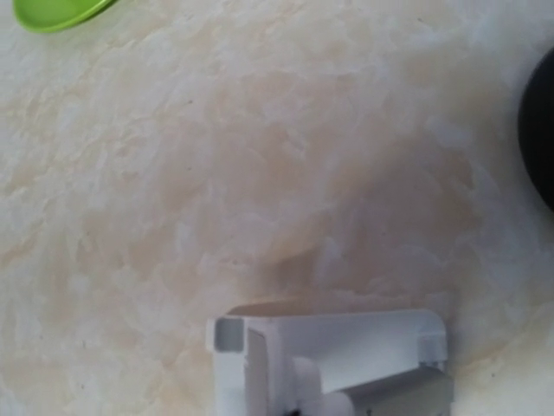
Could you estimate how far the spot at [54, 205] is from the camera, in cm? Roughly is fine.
28cm
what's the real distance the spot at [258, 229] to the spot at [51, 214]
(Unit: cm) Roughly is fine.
15cm
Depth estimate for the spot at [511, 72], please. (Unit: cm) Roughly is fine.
21cm
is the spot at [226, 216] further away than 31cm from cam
no
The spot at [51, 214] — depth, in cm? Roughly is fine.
28cm
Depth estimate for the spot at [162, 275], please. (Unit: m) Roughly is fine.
0.24m
